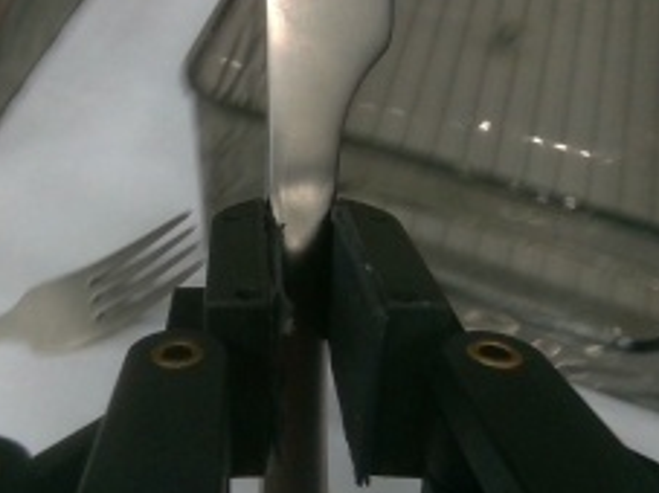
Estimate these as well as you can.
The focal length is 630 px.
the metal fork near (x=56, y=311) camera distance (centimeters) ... 17.6
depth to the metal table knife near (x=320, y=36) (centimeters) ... 9.4
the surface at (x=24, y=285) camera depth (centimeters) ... 18.2
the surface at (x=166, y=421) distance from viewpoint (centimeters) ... 5.9
